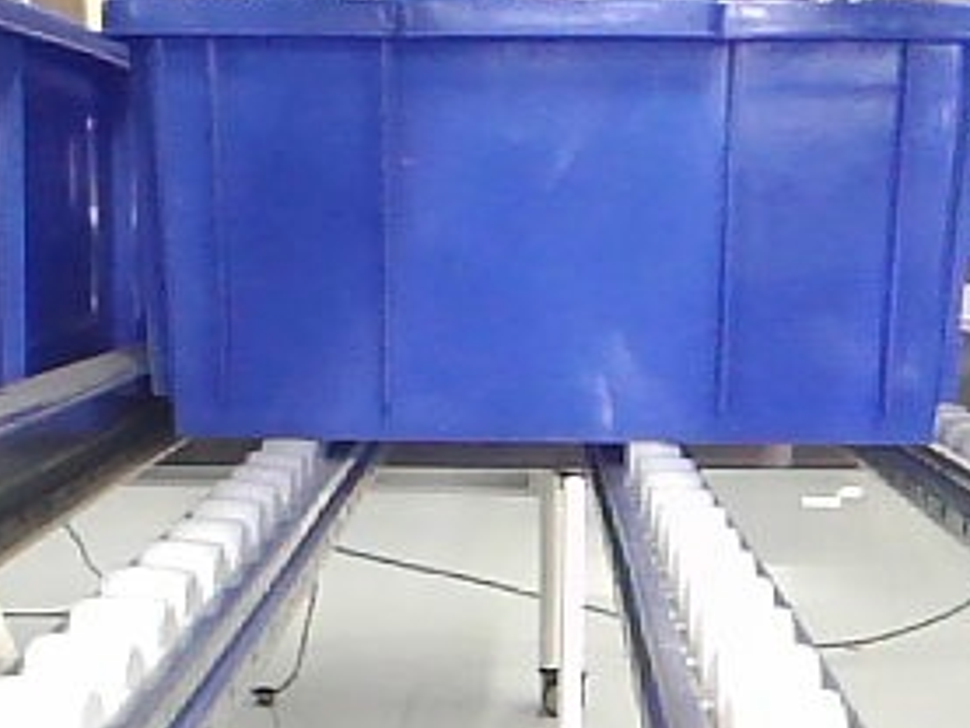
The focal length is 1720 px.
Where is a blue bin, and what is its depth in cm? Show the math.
Position in the image: (456, 215)
Opposite edges: (159, 218), (954, 218)
Apparent span = 954 − 159 = 795 px
Physical span ≈ 31.4 cm
Depth = focal length × physical span ÷ apparent span = 1720 × 31.4 ÷ 795 = 67.9 cm
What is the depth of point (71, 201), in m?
0.803
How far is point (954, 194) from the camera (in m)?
0.692
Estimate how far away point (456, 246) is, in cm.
68.8
